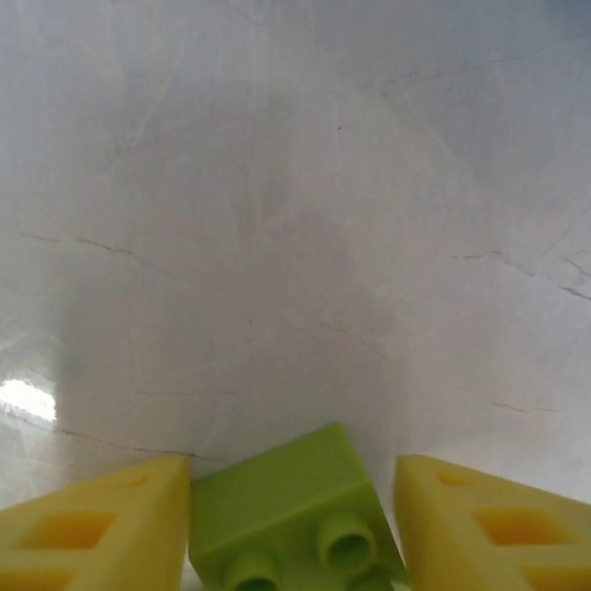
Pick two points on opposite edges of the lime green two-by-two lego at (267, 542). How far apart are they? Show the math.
Actual size ≈ 3.2 cm
Edge pixels: (196, 569), (378, 501)
Apparent size = √((378 - 196)² + (569 - 501)²) = 194 px
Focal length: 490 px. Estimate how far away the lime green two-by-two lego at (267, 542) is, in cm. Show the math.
Distance from the camera = focal length × actual size / apparent size = 490 × 3.2 / 194 = 8.1 cm
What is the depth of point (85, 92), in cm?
7.2
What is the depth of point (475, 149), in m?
0.085
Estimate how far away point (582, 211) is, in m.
0.092
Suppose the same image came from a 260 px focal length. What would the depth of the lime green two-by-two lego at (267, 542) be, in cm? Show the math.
Distance from the camera = focal length × actual size / apparent size = 260 × 3.2 / 194 = 4.3 cm
